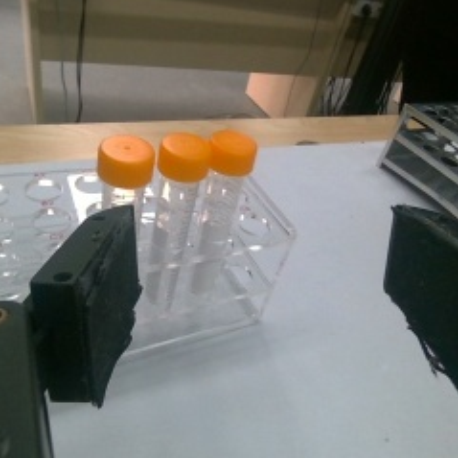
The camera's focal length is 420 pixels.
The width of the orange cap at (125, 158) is 20 millimeters.
